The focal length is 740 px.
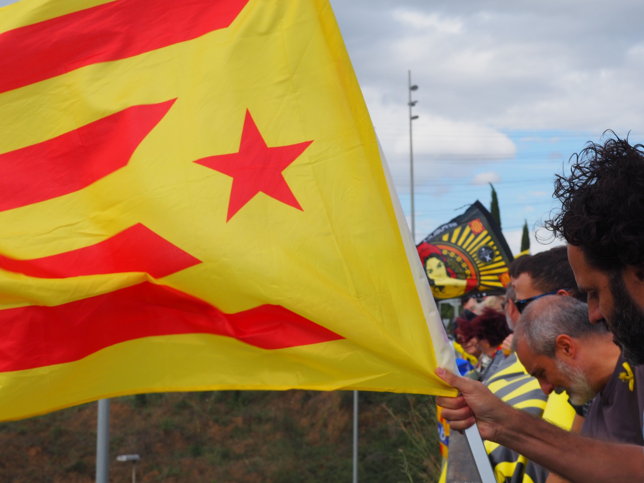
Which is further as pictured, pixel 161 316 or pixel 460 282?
pixel 460 282

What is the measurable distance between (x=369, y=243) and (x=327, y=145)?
14.5 inches

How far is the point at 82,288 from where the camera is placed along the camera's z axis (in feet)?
8.18

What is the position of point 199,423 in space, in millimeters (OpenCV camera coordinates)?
(-4719, 6997, 28052)

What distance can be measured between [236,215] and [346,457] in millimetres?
24061

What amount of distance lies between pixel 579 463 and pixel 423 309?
0.61 metres

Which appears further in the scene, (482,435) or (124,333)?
(124,333)

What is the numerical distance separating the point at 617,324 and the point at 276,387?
3.80 feet

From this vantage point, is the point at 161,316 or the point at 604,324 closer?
the point at 604,324

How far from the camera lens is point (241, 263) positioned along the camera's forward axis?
93.8 inches

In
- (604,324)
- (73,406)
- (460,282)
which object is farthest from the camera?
(460,282)

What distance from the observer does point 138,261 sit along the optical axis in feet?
8.29

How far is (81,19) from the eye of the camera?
276 cm

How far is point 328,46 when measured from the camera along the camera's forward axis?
2487mm

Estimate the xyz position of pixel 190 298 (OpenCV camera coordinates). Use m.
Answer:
(-0.44, 0.19, 2.47)

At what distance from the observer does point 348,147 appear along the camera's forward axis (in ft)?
7.87

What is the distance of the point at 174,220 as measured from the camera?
8.18 feet

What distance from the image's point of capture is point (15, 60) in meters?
2.74

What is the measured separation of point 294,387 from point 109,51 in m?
1.42

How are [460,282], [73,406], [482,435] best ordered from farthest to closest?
[460,282], [73,406], [482,435]

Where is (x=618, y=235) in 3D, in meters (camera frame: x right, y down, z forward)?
(0.60, -0.01, 1.51)

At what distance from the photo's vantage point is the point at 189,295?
8.09ft

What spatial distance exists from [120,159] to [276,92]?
61cm
